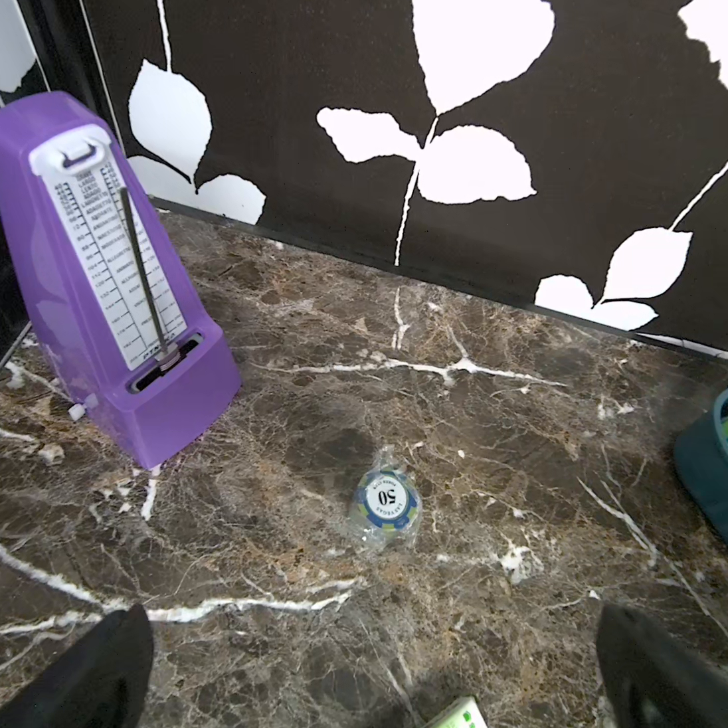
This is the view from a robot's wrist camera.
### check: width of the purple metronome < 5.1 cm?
no

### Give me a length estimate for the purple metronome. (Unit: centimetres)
about 20.3 cm

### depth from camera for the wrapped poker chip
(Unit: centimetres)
about 28.4 cm

